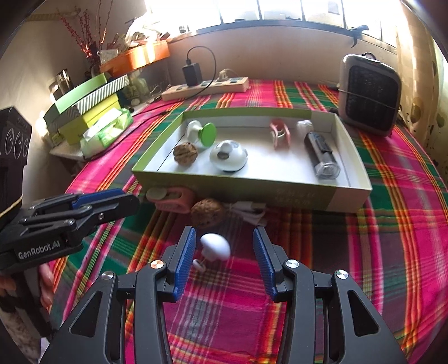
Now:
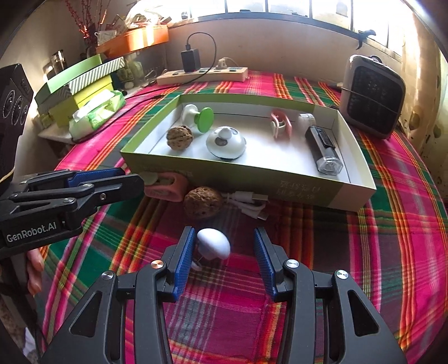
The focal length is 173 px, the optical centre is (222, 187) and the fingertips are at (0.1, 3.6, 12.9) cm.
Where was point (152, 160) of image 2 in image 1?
[160, 176]
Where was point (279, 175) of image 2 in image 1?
[276, 184]
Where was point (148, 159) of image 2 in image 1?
[157, 176]
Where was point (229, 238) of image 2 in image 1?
[230, 242]
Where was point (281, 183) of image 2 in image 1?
[278, 192]
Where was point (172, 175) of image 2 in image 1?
[179, 190]
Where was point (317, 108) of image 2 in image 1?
[314, 114]
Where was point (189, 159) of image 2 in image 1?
[193, 175]
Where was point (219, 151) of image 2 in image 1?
[222, 165]
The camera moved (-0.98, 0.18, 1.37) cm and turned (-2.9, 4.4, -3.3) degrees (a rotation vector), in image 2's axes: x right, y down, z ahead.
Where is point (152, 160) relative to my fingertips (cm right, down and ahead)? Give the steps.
Match in image 1: (160, 176)
Lens distortion: small
Corrected for the turn = (160, 176) rotated by (2.9, -4.4, 3.3) degrees = (145, 163)
Shift in x = 145 − 152 = -7 px, too small to triangulate
Depth by eye ≈ 14.3 cm
Right of the camera ≈ -6.3 cm
Down from the camera ≈ -2.5 cm
From the fingertips = (right, down, depth) − fingertips = (-6.3, -2.5, 14.3) − (0.1, 3.6, 12.9) = (-6.4, -6.1, 1.4) cm
Between the fingers? no
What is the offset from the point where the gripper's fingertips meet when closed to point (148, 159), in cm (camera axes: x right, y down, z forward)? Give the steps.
Match in image 1: (157, 176)
Lens distortion: small
Corrected for the turn = (157, 176) rotated by (2.9, -4.4, 3.3) degrees = (142, 162)
Shift in x = 142 − 148 = -6 px, too small to triangulate
Depth by eye ≈ 14.3 cm
Right of the camera ≈ -6.6 cm
Down from the camera ≈ -2.6 cm
From the fingertips = (right, down, depth) − fingertips = (-6.6, -2.6, 14.3) − (0.1, 3.6, 12.9) = (-6.7, -6.2, 1.4) cm
Between the fingers? no
